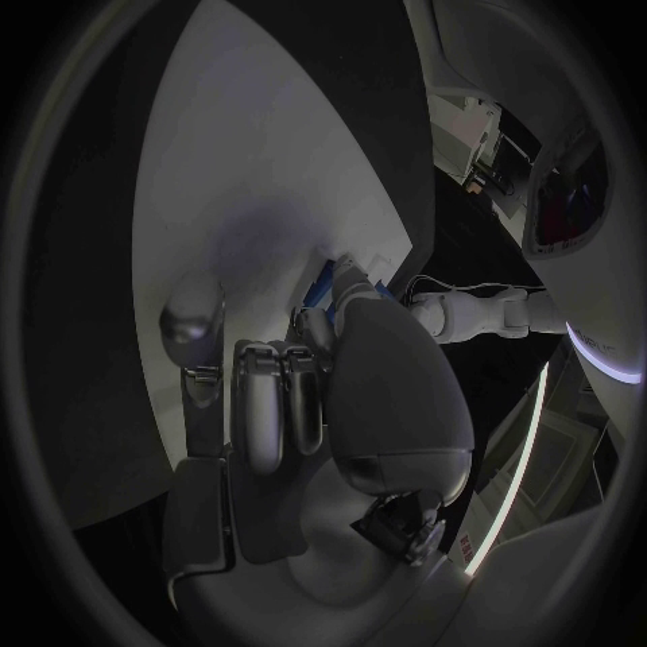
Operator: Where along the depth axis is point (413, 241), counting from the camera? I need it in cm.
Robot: 31.9cm.
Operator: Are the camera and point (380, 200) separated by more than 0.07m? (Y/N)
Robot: Y.
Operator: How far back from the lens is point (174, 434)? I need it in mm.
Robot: 132mm.
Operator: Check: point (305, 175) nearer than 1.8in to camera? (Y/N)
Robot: N.
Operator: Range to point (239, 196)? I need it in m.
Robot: 0.072m.
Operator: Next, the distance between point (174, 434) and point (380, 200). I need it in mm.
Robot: 277mm.
